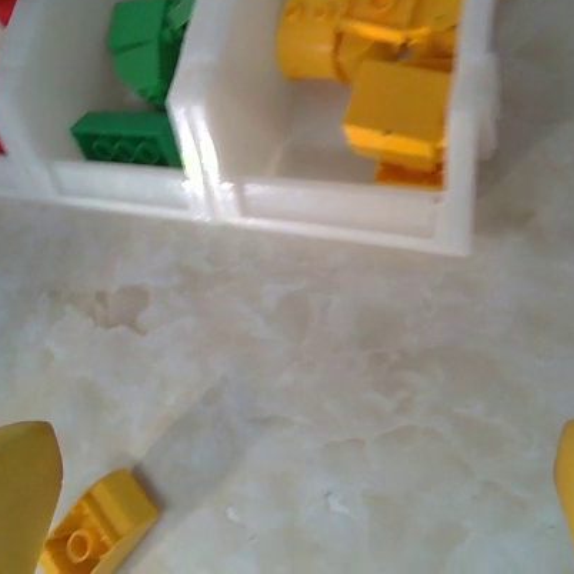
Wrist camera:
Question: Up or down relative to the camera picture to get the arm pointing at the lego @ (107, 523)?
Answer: Down.

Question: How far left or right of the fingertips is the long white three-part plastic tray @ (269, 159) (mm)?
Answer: 18 mm left.

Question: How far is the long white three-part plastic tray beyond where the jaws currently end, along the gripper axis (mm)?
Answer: Approximately 206 mm.

